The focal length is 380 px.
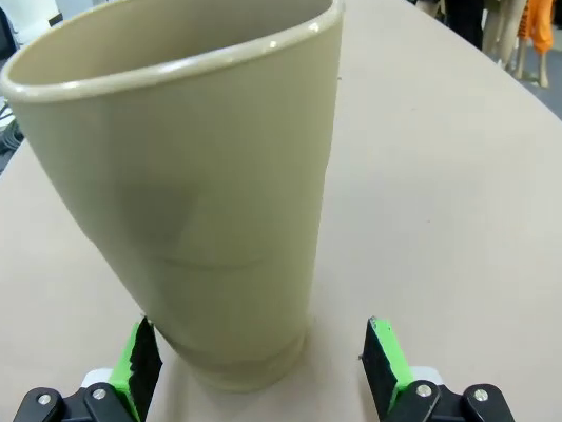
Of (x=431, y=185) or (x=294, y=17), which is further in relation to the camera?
(x=431, y=185)

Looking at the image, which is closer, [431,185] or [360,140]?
[431,185]

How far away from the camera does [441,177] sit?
271 mm

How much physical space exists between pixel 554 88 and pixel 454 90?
2.66 m

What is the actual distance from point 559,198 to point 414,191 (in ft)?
0.41

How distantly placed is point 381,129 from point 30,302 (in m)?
0.30

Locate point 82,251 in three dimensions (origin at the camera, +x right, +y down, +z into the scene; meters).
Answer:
(-0.135, 0.028, 0.237)

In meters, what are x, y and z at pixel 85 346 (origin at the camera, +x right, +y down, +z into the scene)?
(-0.109, 0.076, 0.186)

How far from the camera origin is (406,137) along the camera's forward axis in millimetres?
309

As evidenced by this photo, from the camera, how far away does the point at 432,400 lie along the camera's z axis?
0.287 ft

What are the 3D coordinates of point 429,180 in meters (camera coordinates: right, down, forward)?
(0.110, -0.022, 0.269)

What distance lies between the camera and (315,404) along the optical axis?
16.3cm

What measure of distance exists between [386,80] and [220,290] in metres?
0.35

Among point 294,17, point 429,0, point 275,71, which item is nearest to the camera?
point 275,71

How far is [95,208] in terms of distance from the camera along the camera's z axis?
0.07m

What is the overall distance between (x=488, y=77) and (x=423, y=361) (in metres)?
0.37

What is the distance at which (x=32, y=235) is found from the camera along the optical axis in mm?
252

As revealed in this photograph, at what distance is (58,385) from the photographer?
0.17m

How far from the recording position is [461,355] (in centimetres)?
17.3

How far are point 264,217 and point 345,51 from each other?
1.397 feet

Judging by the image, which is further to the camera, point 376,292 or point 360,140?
point 360,140

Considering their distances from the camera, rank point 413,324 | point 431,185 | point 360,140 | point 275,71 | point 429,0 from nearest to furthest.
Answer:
point 275,71
point 413,324
point 431,185
point 360,140
point 429,0

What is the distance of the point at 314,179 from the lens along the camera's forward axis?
9.7 centimetres
